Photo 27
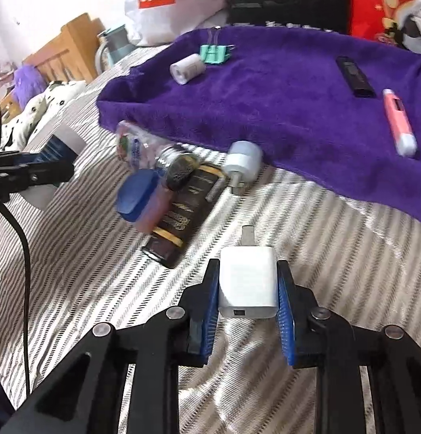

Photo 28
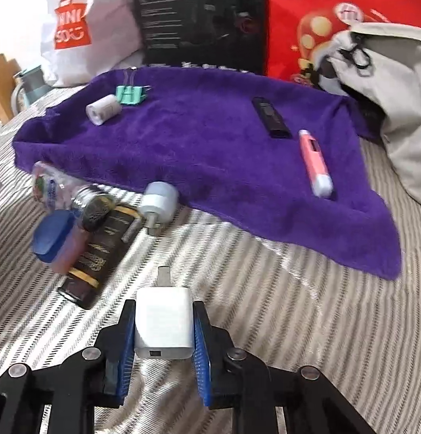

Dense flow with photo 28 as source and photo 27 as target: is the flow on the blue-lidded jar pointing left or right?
Right.
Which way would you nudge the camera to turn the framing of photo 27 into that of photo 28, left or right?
Right.
